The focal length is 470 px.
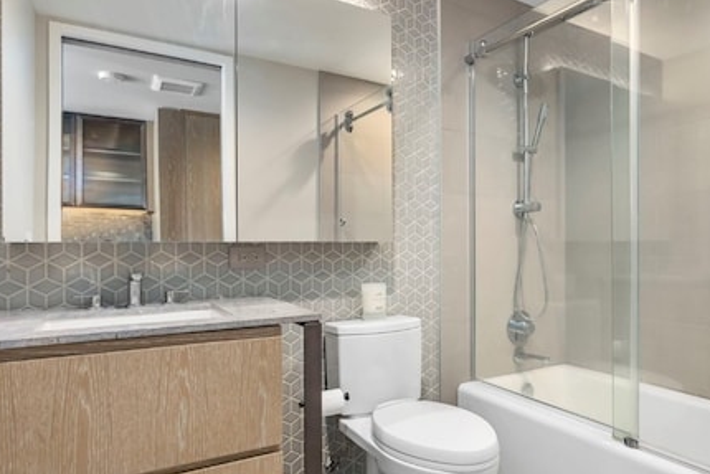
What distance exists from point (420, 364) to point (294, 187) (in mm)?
889

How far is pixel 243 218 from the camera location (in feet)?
5.79

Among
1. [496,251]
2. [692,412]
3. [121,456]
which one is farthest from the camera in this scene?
[496,251]

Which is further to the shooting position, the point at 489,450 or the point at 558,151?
the point at 558,151

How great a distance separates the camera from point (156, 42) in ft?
5.48

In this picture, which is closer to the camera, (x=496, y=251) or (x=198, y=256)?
(x=198, y=256)

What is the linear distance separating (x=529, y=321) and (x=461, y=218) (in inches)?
25.2

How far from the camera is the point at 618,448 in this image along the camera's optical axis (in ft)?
4.89

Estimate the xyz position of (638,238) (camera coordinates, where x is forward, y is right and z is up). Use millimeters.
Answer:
(1759, 1129, -7)

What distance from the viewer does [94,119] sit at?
5.19ft

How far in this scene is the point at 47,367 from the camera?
114 cm

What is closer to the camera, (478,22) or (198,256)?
(198,256)

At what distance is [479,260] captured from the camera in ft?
7.50

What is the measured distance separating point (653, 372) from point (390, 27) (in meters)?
1.89

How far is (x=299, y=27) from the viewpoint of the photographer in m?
1.89

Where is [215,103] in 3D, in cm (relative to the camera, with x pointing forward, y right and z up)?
(174, -48, 47)

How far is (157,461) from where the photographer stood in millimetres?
1238

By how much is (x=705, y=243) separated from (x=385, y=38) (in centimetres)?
161

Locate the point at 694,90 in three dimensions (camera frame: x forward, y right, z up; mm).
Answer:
(1903, 1470, 636)

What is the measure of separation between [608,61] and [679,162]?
552 millimetres

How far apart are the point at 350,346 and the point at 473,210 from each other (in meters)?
0.96

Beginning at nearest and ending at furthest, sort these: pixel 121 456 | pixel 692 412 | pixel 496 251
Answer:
1. pixel 121 456
2. pixel 692 412
3. pixel 496 251

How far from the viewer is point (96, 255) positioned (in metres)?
1.61
